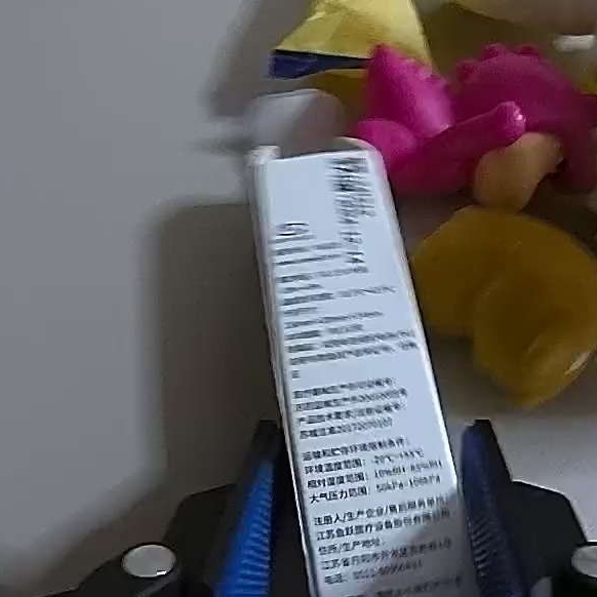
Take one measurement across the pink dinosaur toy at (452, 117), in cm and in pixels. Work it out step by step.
Actual span ≈ 5.7 cm
Edges: (366, 106), (592, 136)
Apparent span = √((592 − 366)² + (136 − 106)²) = 228 px
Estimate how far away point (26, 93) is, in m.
0.174
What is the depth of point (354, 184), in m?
0.133
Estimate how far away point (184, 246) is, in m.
0.153
